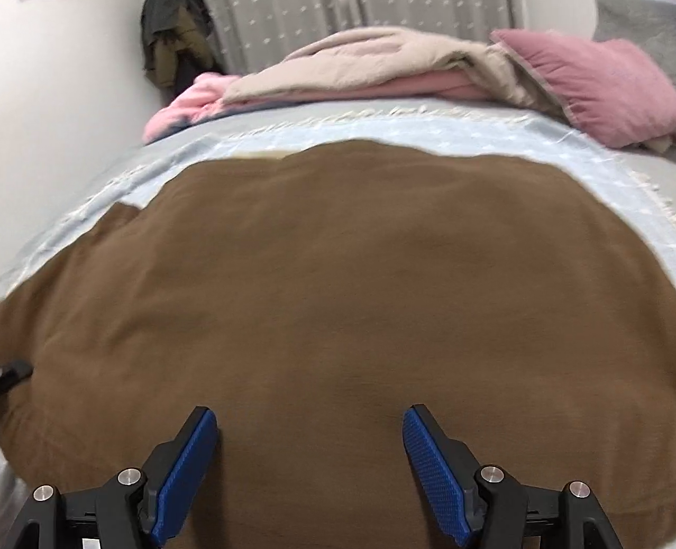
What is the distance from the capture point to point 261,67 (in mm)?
1770

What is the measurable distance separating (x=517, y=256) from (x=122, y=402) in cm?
23.3

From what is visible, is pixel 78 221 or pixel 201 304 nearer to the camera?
pixel 201 304

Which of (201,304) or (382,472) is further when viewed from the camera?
(201,304)

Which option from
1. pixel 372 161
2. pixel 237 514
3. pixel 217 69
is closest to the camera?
pixel 237 514

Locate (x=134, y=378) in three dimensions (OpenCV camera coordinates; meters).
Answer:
(-0.108, 0.053, 0.142)

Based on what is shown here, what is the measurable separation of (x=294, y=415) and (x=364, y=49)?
1112 mm

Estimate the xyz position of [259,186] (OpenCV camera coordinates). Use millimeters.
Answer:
(-63, -73, 256)

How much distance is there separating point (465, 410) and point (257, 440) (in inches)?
3.33

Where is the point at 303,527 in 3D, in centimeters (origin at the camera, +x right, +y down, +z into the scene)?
(-1.1, 8.9, 9.0)

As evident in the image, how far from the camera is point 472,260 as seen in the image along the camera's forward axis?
6.74 inches

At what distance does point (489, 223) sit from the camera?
190mm

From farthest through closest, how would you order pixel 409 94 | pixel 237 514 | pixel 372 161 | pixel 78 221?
1. pixel 409 94
2. pixel 78 221
3. pixel 372 161
4. pixel 237 514

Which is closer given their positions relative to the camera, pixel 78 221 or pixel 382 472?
pixel 382 472

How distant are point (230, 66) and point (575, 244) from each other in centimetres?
225.4

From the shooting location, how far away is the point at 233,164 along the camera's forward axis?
293 mm

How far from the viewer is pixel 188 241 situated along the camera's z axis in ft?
0.706

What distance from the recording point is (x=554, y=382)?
11.7 centimetres

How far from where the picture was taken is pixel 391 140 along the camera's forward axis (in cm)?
45.3

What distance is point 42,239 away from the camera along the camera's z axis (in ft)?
1.574

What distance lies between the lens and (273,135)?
22.06 inches

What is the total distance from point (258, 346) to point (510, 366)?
4.62 inches

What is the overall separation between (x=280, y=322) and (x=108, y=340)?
0.379ft
